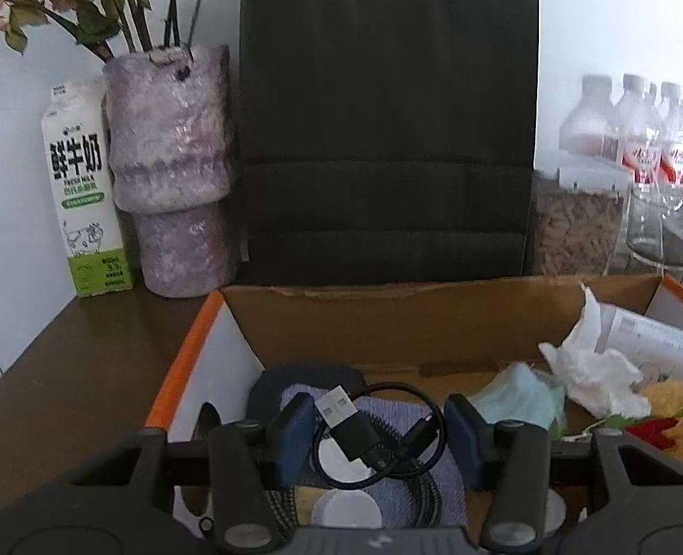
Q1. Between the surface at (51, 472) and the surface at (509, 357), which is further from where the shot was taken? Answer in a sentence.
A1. Of the surface at (509, 357) and the surface at (51, 472), the one with the larger depth is the surface at (509, 357).

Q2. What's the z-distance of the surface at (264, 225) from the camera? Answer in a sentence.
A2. The camera's distance to the surface at (264, 225) comes out to 403 mm.

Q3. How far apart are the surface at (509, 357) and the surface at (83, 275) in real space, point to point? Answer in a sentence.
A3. The estimated distance from the surface at (83, 275) to the surface at (509, 357) is 435 mm.

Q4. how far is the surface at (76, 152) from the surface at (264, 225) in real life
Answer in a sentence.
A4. In the real scene, the surface at (264, 225) and the surface at (76, 152) are separated by 218 mm, point to point.

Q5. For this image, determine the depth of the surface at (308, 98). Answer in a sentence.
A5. Relative to the camera, the surface at (308, 98) sits at a depth of 358 mm.

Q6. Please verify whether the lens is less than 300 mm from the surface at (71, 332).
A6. no

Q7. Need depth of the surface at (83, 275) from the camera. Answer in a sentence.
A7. The surface at (83, 275) lies at roughly 441 mm from the camera.

